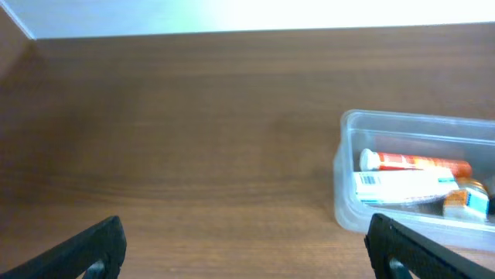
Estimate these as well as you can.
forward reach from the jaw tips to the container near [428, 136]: 0.22 meters
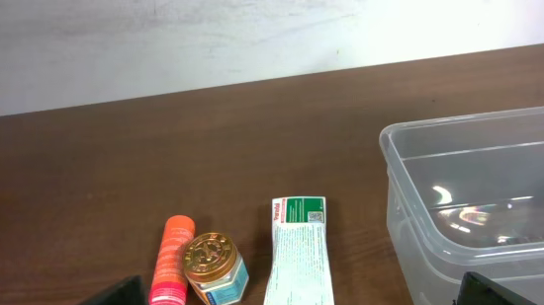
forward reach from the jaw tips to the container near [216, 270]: 0.11 meters
